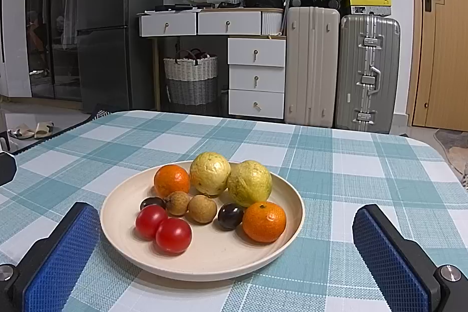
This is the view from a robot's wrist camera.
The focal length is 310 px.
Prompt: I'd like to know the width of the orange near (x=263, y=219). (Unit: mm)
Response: 38 mm

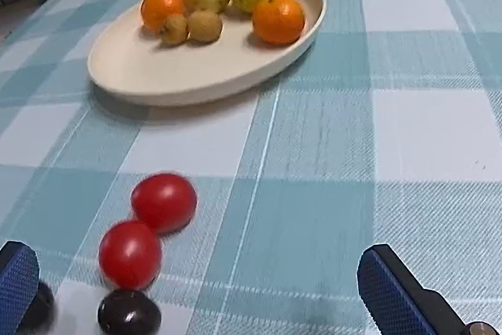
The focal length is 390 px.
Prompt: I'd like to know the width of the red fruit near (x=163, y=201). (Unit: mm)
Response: 30 mm

